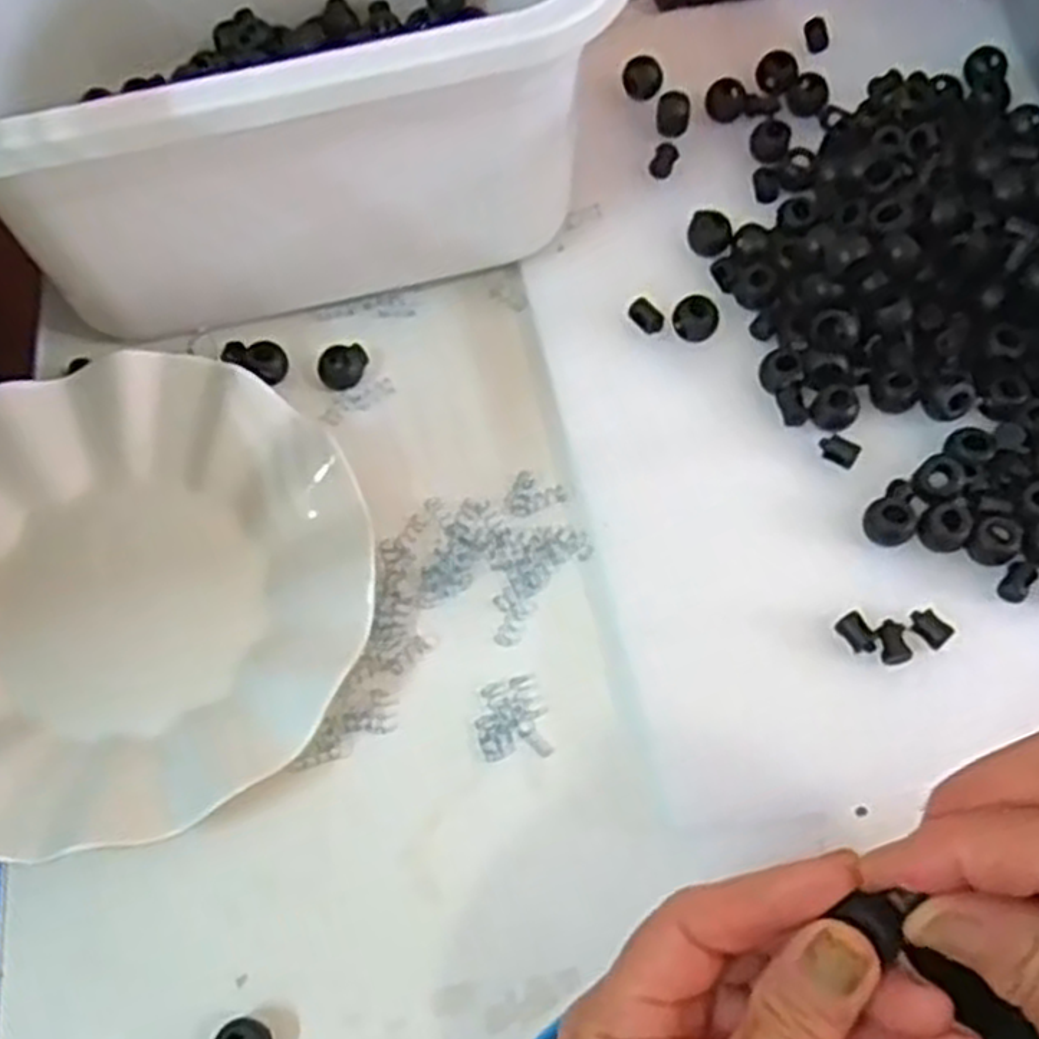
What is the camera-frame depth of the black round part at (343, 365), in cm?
42.2
